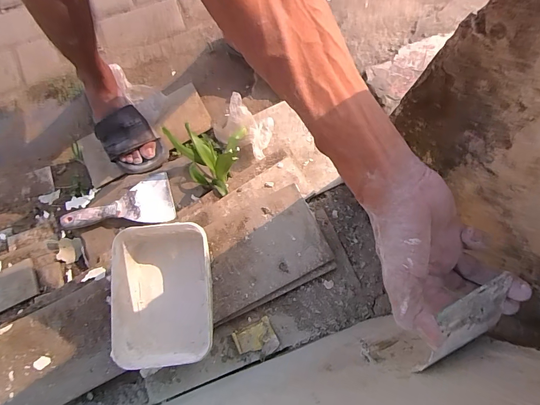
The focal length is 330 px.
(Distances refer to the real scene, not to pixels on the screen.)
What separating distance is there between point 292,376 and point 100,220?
17.91 inches

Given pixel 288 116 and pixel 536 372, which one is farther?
pixel 288 116

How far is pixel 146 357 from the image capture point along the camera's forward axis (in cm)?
48.2

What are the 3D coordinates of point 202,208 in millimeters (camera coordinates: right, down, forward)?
(-126, 11, 614)

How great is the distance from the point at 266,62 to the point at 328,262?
1.305ft

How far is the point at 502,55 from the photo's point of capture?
22.8 cm

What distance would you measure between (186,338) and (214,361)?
0.06 m

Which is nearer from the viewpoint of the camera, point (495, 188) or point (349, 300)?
point (495, 188)

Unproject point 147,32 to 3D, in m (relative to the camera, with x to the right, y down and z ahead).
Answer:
(-0.301, -0.418, 0.801)

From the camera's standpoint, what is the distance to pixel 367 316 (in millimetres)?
552

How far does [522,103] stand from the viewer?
0.754 ft

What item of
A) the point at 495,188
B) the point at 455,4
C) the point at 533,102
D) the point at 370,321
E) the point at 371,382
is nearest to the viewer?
the point at 533,102

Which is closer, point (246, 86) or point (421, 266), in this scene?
point (421, 266)

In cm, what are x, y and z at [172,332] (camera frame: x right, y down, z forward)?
(-16.0, 21.3, 53.6)

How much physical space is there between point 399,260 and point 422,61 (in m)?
0.59

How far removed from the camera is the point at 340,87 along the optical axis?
9.40 inches

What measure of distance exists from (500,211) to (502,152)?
53 millimetres

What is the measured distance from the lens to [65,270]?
654 millimetres

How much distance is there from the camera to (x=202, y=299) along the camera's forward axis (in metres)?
0.55

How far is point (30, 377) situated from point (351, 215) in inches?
23.92

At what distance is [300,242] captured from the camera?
569 millimetres

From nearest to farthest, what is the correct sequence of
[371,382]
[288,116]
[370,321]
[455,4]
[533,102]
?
[533,102]
[371,382]
[370,321]
[288,116]
[455,4]

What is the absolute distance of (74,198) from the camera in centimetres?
72.0
